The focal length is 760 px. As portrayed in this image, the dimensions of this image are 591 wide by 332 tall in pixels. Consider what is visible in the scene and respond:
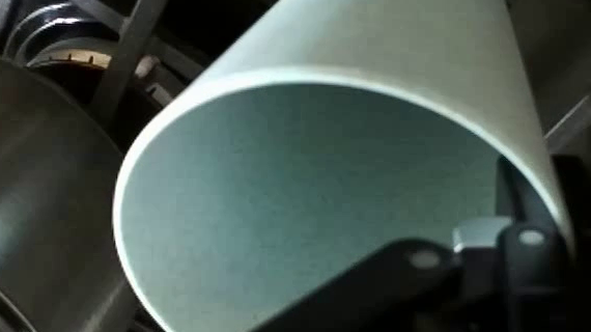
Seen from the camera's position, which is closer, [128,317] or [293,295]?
[293,295]

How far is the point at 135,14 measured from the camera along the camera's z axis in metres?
0.306

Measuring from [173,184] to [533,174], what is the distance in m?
0.084

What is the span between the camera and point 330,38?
5.36 inches

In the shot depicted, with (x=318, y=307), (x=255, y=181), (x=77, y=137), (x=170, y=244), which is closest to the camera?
(x=318, y=307)

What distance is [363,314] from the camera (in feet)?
0.351

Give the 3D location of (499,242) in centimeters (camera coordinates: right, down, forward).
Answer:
(3.4, 1.3, 12.6)

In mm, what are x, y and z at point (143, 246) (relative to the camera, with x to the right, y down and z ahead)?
(-31, 17, 167)

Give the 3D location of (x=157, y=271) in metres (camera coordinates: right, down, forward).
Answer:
(-0.029, 0.022, 0.170)

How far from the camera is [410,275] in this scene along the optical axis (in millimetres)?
115

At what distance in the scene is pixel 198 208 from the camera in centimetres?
18.4

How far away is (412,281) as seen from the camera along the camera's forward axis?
0.114 metres

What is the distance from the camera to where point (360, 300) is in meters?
0.111

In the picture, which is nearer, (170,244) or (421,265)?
(421,265)

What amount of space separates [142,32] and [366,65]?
20.2 cm

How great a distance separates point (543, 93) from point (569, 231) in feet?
0.598

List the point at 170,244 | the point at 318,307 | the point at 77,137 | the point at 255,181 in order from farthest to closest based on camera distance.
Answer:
the point at 77,137
the point at 255,181
the point at 170,244
the point at 318,307

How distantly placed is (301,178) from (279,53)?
8.4cm

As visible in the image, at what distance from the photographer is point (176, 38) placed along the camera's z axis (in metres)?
0.319

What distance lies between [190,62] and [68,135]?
0.055m

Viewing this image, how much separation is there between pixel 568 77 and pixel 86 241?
193 mm

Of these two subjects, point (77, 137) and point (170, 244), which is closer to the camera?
point (170, 244)

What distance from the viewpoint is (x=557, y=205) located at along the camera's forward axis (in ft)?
0.411
